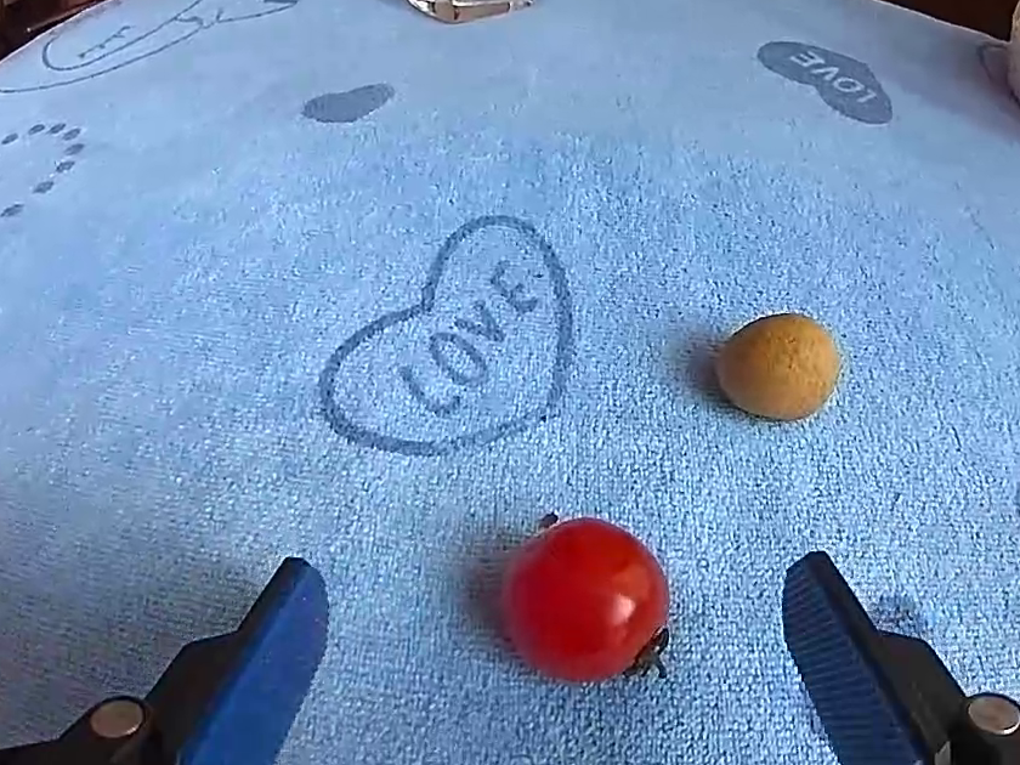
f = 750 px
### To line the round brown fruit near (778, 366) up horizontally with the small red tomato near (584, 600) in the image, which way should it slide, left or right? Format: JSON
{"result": "left"}

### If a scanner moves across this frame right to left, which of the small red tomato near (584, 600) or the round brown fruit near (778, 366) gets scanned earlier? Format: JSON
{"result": "the round brown fruit"}

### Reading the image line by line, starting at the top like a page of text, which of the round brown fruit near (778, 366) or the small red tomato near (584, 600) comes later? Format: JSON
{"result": "the small red tomato"}

